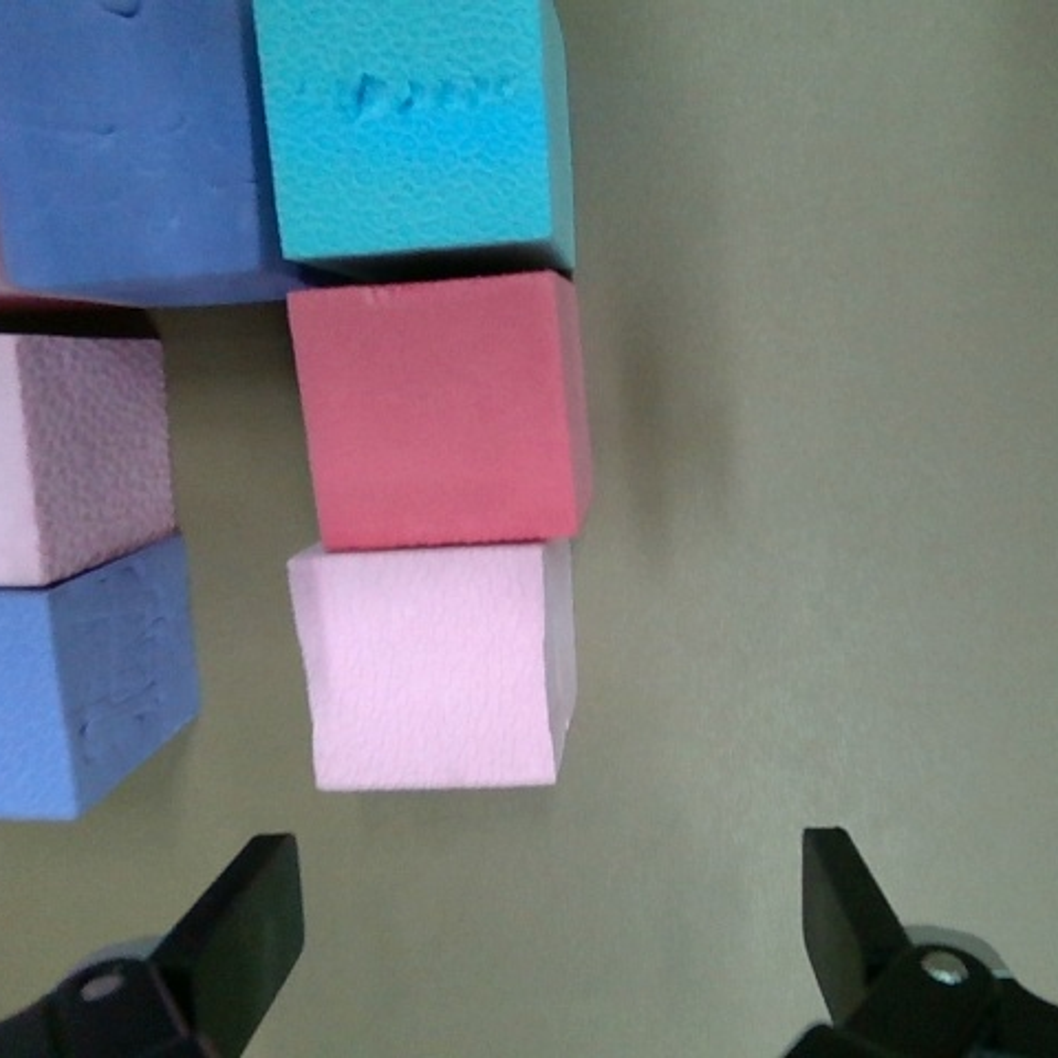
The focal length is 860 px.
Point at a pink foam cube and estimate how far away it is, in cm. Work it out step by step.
Pixel: (439, 649)
Endpoints: (430, 549), (436, 787)
Size in the image = √((436 - 430)² + (787 - 549)²) = 238 px
Real size ≈ 5.8 cm
Distance = focal length · real size / size in the image = 860 · 5.8 / 238 = 21.0 cm
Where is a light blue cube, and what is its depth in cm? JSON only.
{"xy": [415, 111], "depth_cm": 17.6}
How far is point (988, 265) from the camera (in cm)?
23.7
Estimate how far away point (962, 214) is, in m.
0.23
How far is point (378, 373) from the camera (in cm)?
18.9
